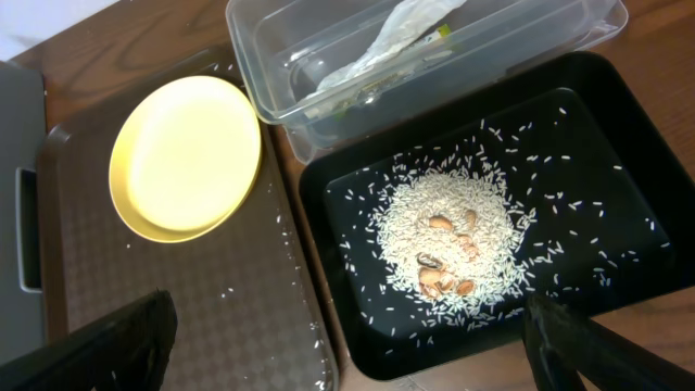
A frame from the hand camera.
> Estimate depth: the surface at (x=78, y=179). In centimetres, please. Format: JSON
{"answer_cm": 42.1}
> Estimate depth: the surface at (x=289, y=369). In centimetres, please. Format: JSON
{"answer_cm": 31.4}
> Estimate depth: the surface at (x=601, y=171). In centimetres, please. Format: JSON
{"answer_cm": 28.7}
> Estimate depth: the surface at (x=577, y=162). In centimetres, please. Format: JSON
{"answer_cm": 29.3}
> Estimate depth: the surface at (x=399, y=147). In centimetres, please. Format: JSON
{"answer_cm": 32.9}
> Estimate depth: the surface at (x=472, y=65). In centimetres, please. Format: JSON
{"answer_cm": 30.4}
